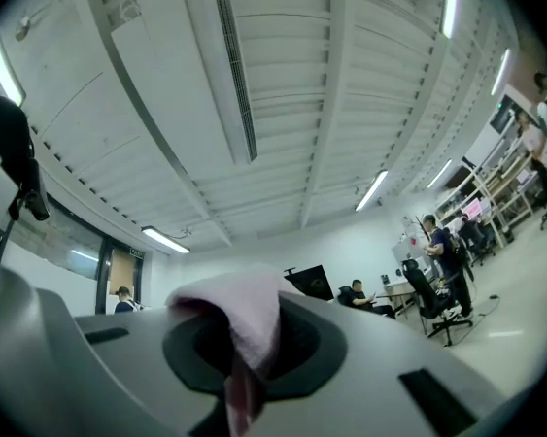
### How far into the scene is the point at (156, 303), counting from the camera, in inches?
Around 88.8 in.

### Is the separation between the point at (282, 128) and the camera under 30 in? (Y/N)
N.

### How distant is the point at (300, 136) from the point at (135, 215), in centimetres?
It comes to 293.4 cm.

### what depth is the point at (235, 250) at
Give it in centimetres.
The point at (235, 250) sits about 344.1 cm away.

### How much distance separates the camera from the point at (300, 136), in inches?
It's about 64.8 in away.

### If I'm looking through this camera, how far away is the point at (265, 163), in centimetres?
189.4 cm from the camera.

